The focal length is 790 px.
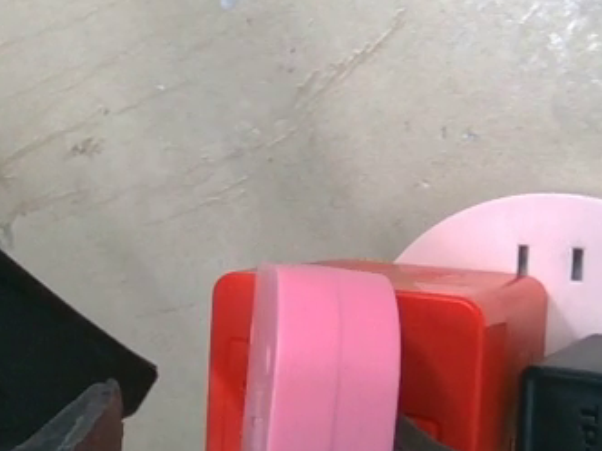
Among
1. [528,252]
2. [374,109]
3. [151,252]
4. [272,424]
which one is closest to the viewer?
[272,424]

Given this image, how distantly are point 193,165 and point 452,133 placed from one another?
9.3 centimetres

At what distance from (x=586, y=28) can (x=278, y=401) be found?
0.161 meters

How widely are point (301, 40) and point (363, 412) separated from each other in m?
0.177

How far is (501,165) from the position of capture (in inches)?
9.02

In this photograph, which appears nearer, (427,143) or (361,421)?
(361,421)

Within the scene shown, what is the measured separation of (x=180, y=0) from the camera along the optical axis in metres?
0.281

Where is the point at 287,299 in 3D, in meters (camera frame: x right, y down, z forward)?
(-0.002, 0.010, 0.108)

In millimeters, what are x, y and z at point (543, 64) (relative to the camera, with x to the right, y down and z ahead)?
(66, -44, 224)

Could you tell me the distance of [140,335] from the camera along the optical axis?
289mm

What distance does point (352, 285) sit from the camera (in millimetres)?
112

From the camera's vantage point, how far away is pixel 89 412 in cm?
11.9

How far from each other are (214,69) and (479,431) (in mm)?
167

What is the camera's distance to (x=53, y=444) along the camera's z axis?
0.103m

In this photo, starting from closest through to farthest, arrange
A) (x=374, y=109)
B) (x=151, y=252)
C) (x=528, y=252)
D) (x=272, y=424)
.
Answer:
(x=272, y=424) → (x=528, y=252) → (x=374, y=109) → (x=151, y=252)

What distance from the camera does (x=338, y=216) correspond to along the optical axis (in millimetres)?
252

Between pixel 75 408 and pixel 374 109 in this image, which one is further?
pixel 374 109

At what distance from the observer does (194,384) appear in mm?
278

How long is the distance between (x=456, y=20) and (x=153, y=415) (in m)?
0.171

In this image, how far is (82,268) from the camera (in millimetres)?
302

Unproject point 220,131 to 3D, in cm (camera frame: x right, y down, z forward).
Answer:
(-2.8, -3.2, 27.3)

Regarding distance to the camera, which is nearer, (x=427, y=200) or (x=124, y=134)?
(x=427, y=200)
